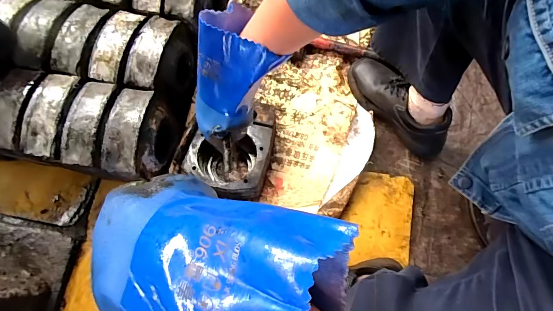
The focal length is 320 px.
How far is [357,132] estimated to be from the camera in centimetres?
73.2

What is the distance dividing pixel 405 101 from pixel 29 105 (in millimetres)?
695

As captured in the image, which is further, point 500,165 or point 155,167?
point 155,167

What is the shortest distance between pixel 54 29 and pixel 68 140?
233 millimetres

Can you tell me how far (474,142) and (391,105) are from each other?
22.0 centimetres

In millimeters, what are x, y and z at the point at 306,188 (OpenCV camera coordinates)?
(62, 69, 666)

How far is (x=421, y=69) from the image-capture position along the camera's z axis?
1.838 ft

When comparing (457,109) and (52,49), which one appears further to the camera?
(457,109)

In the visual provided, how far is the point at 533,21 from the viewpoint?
202mm

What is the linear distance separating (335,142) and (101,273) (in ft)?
1.879

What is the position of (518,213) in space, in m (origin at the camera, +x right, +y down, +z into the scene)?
(0.243, 0.059, 0.318)

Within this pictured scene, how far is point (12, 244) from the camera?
610 millimetres

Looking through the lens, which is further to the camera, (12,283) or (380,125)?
(380,125)

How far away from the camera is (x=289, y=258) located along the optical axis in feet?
0.445

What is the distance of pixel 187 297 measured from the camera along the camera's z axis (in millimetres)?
158

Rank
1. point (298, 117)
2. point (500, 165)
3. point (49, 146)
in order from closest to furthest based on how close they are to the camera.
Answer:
1. point (500, 165)
2. point (49, 146)
3. point (298, 117)

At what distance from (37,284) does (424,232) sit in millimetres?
753

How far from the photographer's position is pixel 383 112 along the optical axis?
28.35 inches

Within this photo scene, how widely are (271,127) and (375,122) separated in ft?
0.839

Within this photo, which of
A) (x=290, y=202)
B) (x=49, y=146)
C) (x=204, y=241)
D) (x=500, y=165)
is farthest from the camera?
(x=290, y=202)

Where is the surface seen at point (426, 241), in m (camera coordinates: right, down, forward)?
(0.315, 0.181, 0.667)

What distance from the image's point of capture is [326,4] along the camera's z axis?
0.927 ft

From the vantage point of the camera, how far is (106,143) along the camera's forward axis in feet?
1.754
